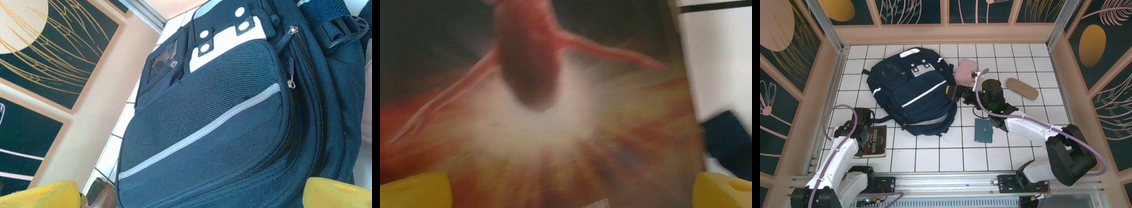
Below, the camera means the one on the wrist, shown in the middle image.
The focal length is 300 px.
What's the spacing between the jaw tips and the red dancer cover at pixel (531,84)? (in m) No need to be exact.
About 0.04 m from the red dancer cover at pixel (531,84).
